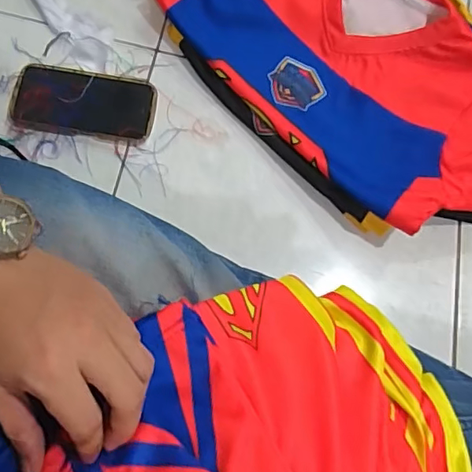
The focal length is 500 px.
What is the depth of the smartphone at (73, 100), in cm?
61.7
